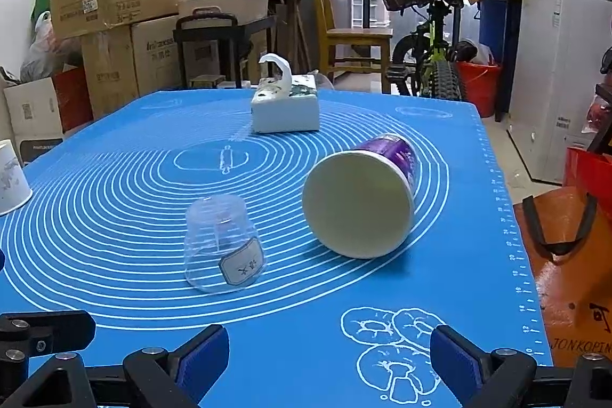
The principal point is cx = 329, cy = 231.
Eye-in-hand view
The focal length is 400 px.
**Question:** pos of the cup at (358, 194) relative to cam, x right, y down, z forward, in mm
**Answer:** (17, -32, 274)

